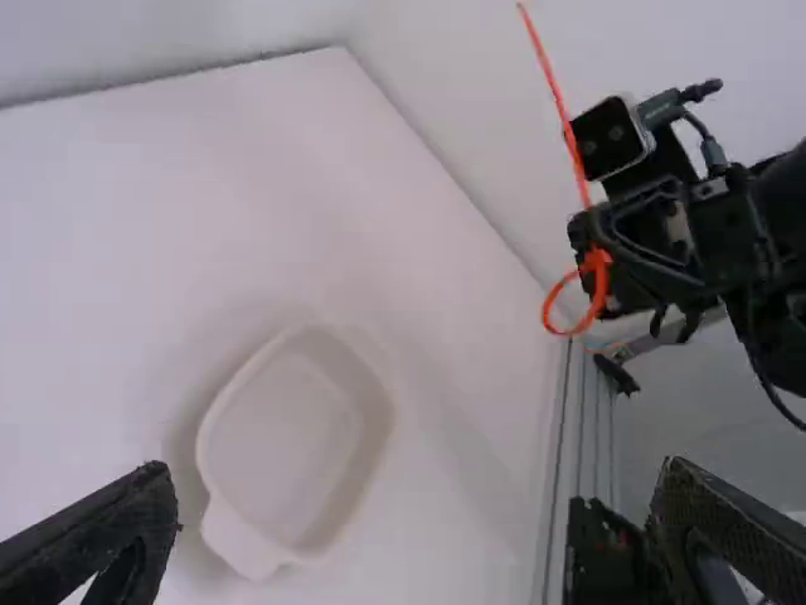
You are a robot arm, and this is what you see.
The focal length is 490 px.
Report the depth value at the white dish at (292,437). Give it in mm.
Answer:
418 mm
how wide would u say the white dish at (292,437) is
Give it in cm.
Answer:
14.4 cm
